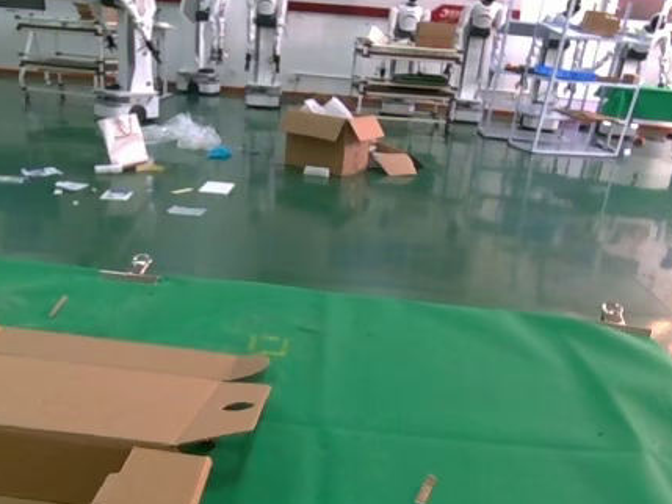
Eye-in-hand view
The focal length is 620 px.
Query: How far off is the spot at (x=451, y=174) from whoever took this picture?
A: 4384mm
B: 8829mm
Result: A
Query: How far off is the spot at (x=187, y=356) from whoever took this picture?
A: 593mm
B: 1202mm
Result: A
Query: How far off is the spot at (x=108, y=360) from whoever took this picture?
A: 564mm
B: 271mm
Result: A
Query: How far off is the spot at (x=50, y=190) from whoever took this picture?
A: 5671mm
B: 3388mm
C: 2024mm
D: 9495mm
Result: B
